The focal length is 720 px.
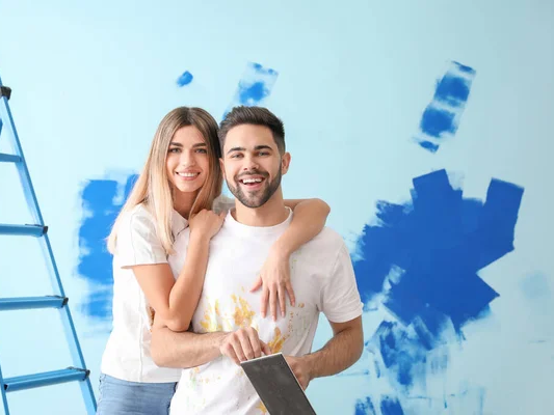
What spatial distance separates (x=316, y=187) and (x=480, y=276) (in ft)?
2.69

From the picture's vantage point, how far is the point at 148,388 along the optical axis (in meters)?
2.04

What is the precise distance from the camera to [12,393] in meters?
3.63

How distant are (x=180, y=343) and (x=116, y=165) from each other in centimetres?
217

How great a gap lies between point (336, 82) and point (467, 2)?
0.66m

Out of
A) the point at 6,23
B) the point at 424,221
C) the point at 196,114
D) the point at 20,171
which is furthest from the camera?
the point at 6,23

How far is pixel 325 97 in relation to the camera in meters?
3.29

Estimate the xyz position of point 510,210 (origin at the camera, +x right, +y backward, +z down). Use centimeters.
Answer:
(100, -307, 1)

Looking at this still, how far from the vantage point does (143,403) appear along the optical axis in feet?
6.67

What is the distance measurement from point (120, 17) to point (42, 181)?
931 mm

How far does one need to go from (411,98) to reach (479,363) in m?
1.19

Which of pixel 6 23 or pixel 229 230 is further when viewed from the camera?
pixel 6 23

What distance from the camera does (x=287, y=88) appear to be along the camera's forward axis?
11.0 feet

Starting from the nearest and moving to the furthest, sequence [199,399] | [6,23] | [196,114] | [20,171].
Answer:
[199,399]
[196,114]
[20,171]
[6,23]

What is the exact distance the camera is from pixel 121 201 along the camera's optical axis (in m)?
3.55

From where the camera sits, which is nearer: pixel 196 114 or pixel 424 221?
pixel 196 114

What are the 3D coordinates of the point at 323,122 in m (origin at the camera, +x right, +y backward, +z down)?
(0.21, -3.28, -0.39)

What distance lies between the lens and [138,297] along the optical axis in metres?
1.99

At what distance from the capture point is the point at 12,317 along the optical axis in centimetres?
366

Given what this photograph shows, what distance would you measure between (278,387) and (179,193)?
96 cm

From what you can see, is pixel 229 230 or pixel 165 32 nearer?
pixel 229 230

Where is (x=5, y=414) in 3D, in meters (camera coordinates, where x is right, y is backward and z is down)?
(-0.84, -2.19, 0.64)

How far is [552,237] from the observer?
3.02 metres
